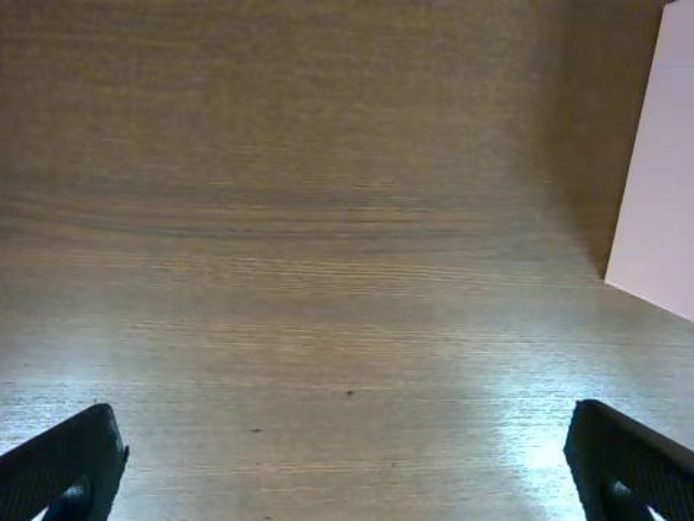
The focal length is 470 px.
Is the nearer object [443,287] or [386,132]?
[386,132]

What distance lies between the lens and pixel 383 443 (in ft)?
1.173

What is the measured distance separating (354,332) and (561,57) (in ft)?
0.754

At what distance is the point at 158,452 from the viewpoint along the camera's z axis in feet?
1.139

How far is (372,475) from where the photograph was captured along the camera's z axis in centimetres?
36.3

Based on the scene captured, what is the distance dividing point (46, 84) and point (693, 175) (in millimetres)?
387

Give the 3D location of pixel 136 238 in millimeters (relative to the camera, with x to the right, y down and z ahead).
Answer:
(-140, -15, 312)

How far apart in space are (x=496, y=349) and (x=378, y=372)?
9.0 cm

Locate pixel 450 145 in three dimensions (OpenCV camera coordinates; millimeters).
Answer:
(69, -76, 311)

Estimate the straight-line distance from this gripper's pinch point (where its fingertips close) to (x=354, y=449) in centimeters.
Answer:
28.4

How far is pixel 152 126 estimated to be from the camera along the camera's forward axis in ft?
0.975

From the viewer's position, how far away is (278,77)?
29.5 cm

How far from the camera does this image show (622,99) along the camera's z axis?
311 mm

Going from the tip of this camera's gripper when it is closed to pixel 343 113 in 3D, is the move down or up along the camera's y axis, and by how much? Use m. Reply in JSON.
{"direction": "up", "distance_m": 0.129}

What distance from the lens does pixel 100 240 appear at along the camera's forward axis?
1.020 feet

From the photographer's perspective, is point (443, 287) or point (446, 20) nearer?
point (446, 20)

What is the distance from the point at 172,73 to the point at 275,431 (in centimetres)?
25.7

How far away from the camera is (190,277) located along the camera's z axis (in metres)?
0.320

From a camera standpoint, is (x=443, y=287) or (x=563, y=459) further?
(x=563, y=459)

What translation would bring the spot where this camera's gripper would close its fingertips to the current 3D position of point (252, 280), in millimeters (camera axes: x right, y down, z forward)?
(-65, -21, 228)

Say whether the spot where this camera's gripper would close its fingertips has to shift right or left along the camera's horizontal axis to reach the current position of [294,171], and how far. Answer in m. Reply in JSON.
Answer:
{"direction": "left", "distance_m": 0.034}

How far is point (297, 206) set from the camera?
0.314 meters

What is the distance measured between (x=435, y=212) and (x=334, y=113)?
9.4 cm

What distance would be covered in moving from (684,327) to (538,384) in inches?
4.71

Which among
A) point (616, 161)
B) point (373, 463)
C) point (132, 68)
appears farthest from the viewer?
point (373, 463)

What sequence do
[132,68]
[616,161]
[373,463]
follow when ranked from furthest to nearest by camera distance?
[373,463] → [616,161] → [132,68]

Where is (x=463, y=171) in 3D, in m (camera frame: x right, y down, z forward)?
(0.078, -0.060, 0.316)
